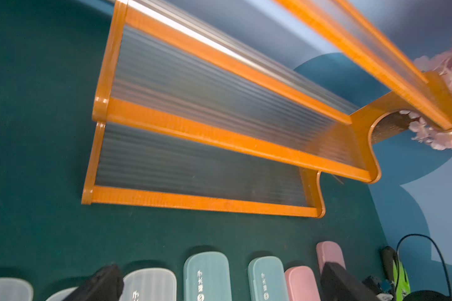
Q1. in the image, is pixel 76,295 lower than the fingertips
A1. yes

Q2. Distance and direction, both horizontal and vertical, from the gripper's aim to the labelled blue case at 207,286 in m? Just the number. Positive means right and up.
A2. (-0.020, -0.224)

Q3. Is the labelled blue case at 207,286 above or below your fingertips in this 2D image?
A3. below

